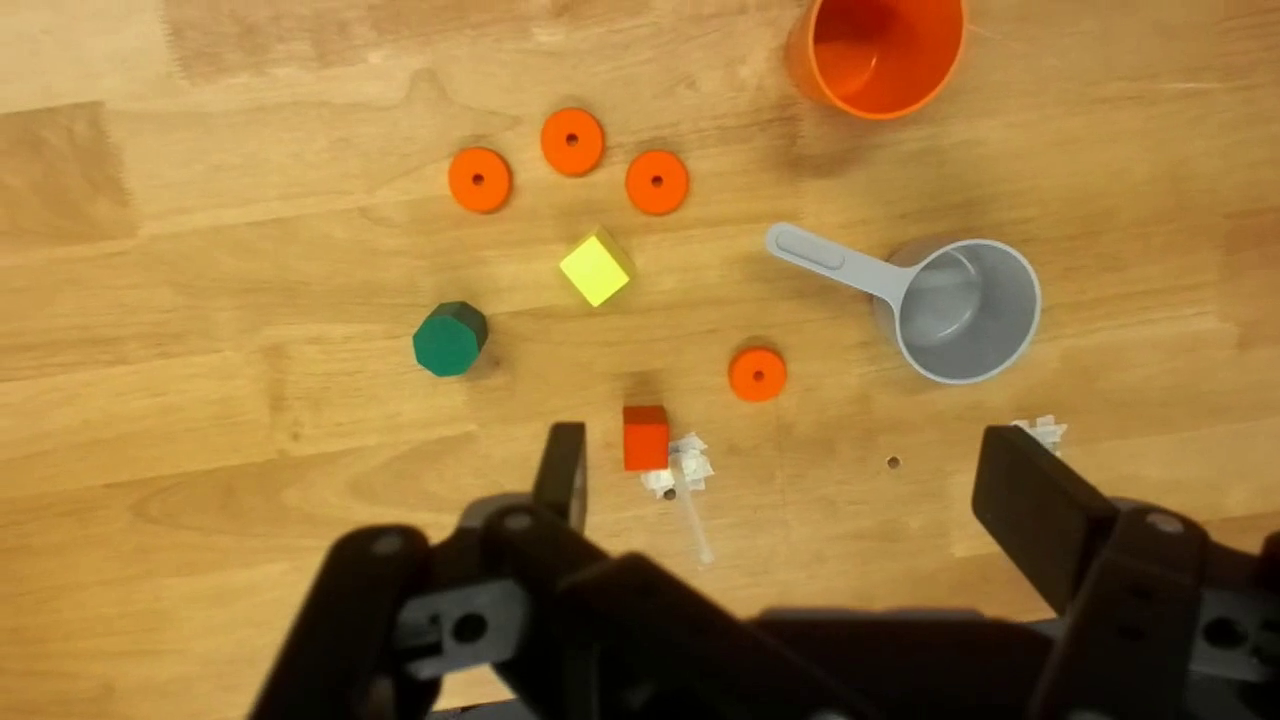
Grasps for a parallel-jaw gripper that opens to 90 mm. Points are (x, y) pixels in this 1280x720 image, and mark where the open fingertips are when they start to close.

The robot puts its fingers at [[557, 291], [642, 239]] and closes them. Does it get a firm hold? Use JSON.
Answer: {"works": true}

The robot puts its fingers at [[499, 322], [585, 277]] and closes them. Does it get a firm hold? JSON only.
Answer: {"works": false, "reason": "finger_hits_object"}

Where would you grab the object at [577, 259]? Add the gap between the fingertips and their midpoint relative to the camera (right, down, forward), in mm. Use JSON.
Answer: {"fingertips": [[564, 291], [632, 237]], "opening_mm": 54, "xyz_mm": [-28, -62, 454]}

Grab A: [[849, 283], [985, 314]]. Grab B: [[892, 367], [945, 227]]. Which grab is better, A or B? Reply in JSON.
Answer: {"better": "B", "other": "too_narrow"}

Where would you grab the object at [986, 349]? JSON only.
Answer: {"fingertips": [[890, 366], [930, 223]]}

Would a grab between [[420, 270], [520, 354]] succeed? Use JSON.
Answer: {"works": true}

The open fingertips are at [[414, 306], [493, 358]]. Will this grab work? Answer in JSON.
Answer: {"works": true}

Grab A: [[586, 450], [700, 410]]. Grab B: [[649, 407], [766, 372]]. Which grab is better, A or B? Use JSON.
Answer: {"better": "A", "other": "finger_hits_object"}

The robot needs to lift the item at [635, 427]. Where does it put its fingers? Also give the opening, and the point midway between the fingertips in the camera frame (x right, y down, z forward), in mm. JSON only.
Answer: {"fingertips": [[607, 432], [678, 431]], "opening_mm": 48, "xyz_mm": [0, 45, 488]}

